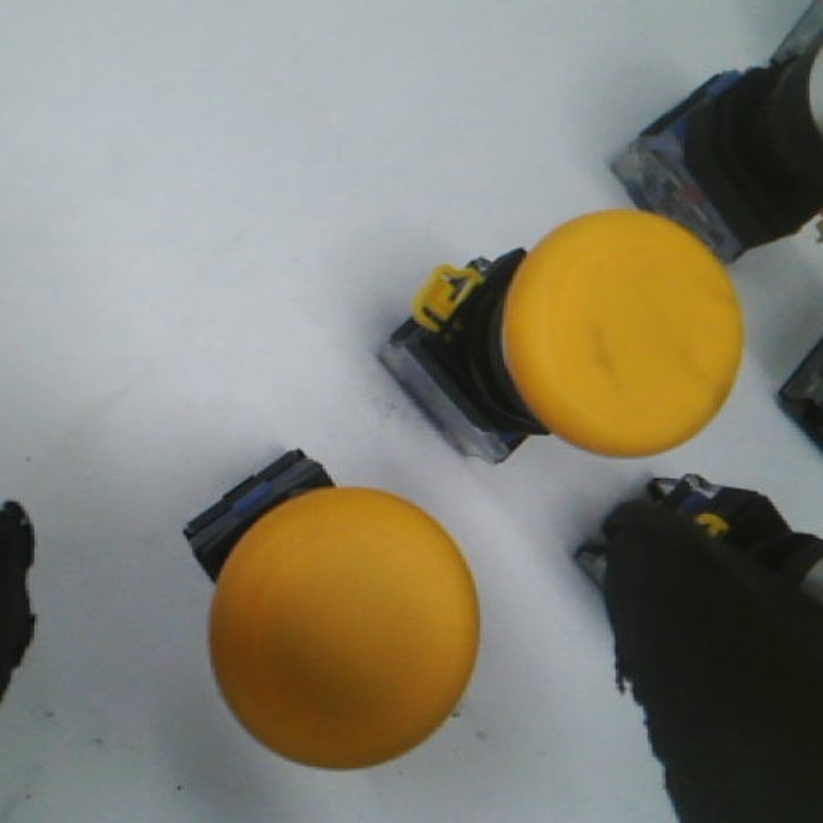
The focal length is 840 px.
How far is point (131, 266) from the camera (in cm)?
18.6
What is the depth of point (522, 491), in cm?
20.0
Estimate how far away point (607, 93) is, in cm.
21.1
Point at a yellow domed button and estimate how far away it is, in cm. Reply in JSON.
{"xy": [345, 621], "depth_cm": 11.4}
